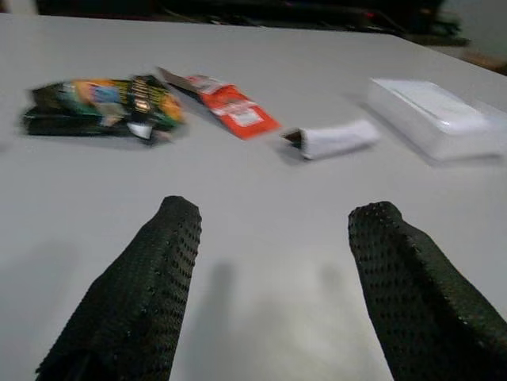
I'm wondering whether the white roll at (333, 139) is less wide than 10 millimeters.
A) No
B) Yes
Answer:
A
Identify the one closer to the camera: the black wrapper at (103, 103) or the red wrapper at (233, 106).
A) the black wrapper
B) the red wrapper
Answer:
A
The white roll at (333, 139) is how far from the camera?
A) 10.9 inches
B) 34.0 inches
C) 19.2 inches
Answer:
A
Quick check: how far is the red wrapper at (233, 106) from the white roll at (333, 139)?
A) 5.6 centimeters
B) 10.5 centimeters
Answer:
B
